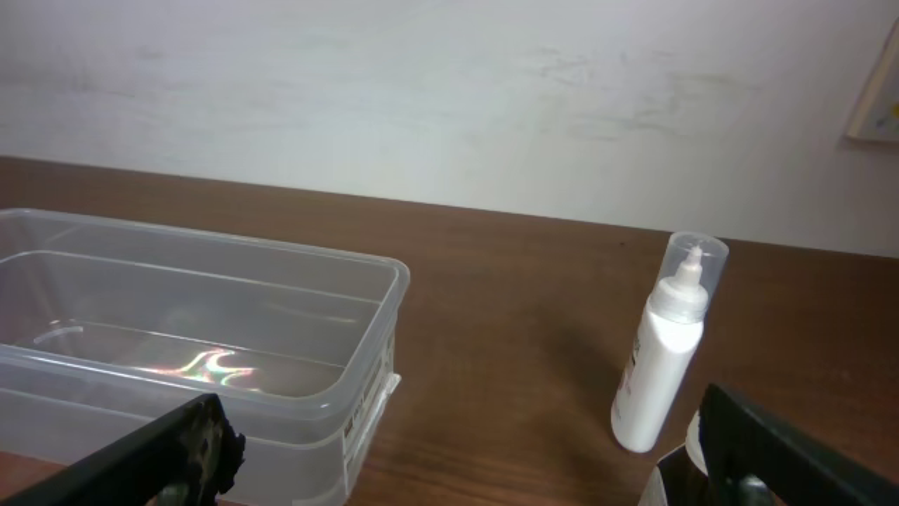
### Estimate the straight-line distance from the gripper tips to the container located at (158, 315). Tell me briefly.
Distance is 0.357 meters.

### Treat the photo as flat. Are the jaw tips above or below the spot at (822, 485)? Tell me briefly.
The jaw tips appear above the spot at (822, 485) in the photo.

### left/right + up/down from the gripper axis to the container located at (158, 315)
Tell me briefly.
You'd move 0.234 meters left and 0.128 meters down.

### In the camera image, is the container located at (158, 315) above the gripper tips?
Yes.

